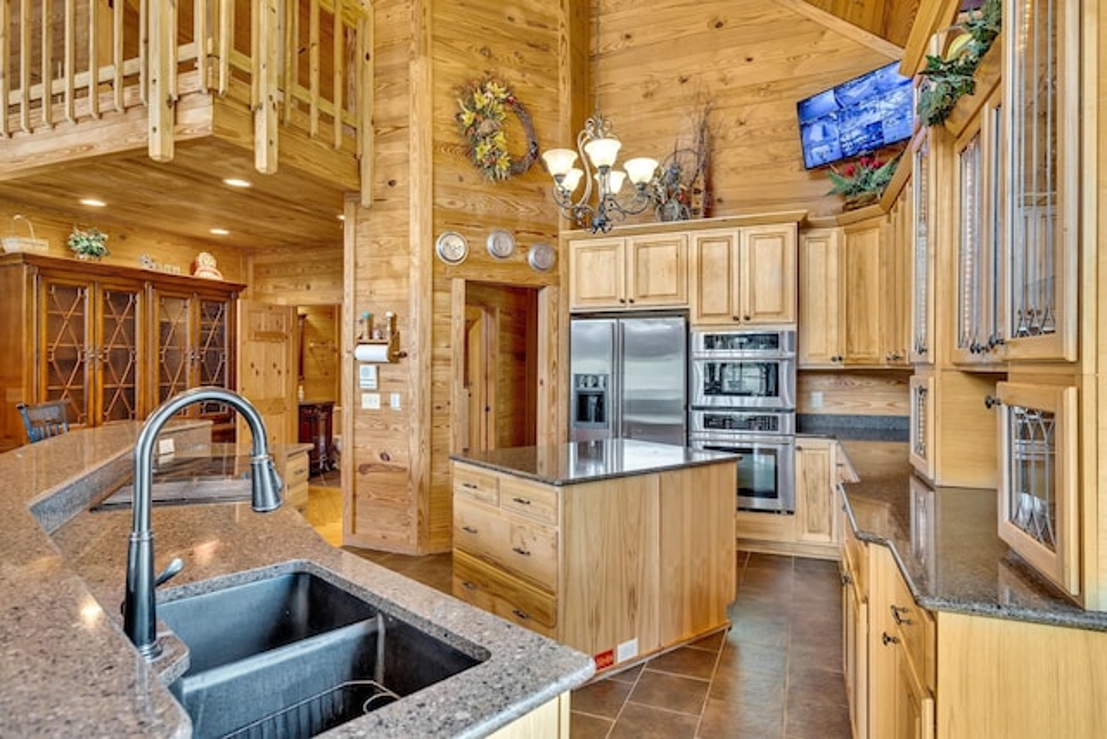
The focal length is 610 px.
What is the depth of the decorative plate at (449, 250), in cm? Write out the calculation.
Endpoints: (434, 248), (469, 248)
Actual size: about 25.4 cm
Size in pixels = 469 - 434 = 35 px
Depth = focal length * actual size / size in pixels = 610 * 25.4 / 35 = 442.7 cm
